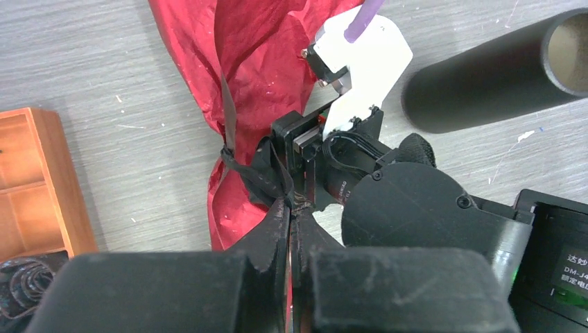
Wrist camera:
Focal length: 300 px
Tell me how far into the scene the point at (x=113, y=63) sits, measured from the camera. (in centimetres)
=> 39.7cm
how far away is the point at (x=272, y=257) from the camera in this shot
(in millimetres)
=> 75mm
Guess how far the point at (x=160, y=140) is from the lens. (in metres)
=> 0.409m
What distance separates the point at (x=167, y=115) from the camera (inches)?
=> 16.1in
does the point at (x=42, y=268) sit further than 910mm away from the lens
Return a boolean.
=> false
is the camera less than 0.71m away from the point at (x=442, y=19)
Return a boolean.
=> true
